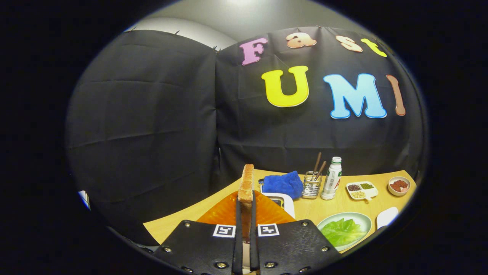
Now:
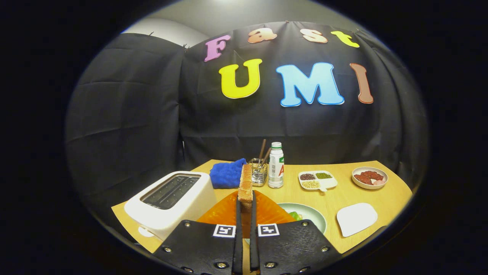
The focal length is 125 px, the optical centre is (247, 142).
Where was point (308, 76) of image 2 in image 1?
[354, 88]
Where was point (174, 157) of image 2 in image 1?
[210, 165]
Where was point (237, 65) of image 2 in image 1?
[281, 71]
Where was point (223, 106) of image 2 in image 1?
[268, 114]
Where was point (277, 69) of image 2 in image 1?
[325, 78]
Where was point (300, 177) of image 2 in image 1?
[348, 188]
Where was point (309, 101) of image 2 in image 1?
[357, 114]
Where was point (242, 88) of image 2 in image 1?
[290, 96]
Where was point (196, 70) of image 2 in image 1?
[233, 73]
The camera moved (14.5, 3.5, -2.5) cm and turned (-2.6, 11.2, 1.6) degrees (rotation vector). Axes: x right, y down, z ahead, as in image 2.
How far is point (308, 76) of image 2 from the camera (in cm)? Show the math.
Same point in image 1: (354, 88)
Lens distortion: too large to triangulate
Estimated depth ≈ 54.2 cm
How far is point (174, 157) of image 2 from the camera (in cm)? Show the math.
Same point in image 1: (210, 165)
Lens distortion: too large to triangulate
Estimated depth ≈ 96.6 cm
